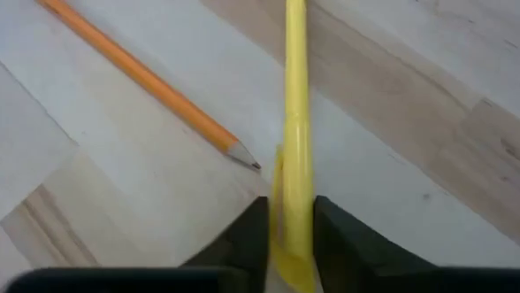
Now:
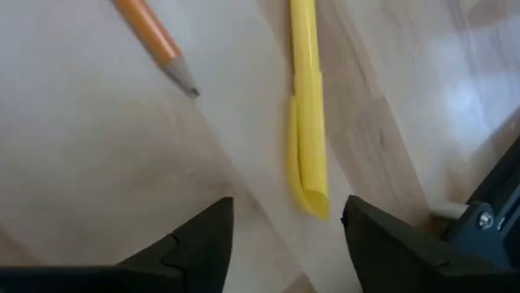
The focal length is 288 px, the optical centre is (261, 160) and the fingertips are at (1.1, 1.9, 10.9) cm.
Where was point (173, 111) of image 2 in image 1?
[243, 186]
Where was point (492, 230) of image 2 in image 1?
out of view
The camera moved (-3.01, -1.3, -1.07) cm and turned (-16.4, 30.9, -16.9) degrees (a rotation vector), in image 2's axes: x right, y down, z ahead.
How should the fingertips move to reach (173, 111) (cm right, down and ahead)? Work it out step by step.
In image 1: (243, 186)
Lens distortion: small
With the camera's turn undone = (243, 186) rotated by (16.4, -30.9, 16.9) degrees = (67, 63)
Parallax in x = 67 - 173 = -106 px
Pixels from centre = 67 - 261 = -194 px
Depth = (focal length × move right - pixels from centre × move ahead) / parallax = (288 × (-3.01) - (-194) × (-1.07)) / (-106) = (-866.88 - 207.58) / (-106) = -1074.46 / (-106) = 10.1 cm
Right of the camera = (x - centre x) × depth / focal length = (173 - 261) × 10.1 / 288 = -3.1 cm
Down from the camera = (y - centre y) × depth / focal length = (111 - 160) × 10.1 / 288 = -1.7 cm
From the fingertips = (right, down, depth) - fingertips = (-3.1, -1.7, 10.1) - (1.1, 1.9, 10.9) = (-4.2, -3.6, -0.8) cm
Is that point where the fingertips would close? no
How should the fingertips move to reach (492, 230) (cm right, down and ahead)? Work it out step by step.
In image 1: out of view, so can't triangulate
Estimated depth ≈ 16.0 cm
Right of the camera ≈ 13.0 cm
Down from the camera ≈ 3.9 cm
From the fingertips = (right, down, depth) - fingertips = (13.0, 3.9, 16.0) - (1.1, 1.9, 10.9) = (11.9, 2.0, 5.1) cm
Is that point where the fingertips would close? no
